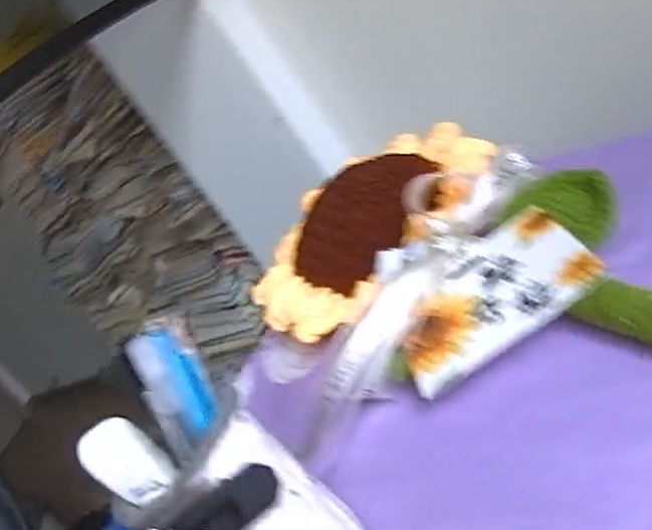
The scene depth at the crochet sunflower at column 351, row 245 is 413 millimetres.
Point column 649, row 135 appears at a camera distance of 418 millimetres.
Measured in 3D, the distance from the crochet sunflower at column 351, row 245 to point column 386, row 438 is 143 millimetres.
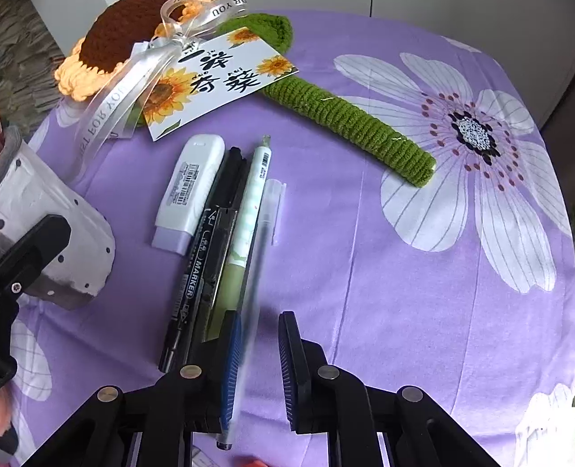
The scene depth at point column 290, row 19 is 263 millimetres.
Point column 95, row 252 appears at a camera distance of 127 millimetres.
Measured in 3D, the distance from point column 109, row 105 to point column 290, row 19 is 243 millimetres.
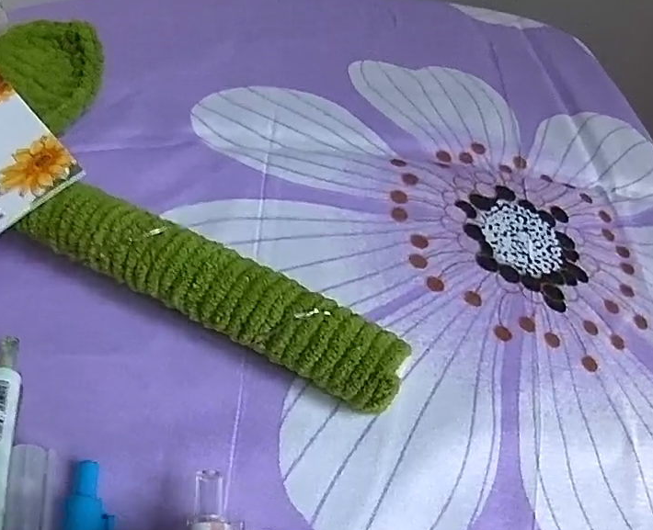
The scene depth at point column 318, row 400 is 152 millimetres.
Point column 382, row 69 appears at a camera distance of 266 millimetres.
Measured in 3D, the distance from point column 382, row 69 to point column 318, row 400 is 178 millimetres.
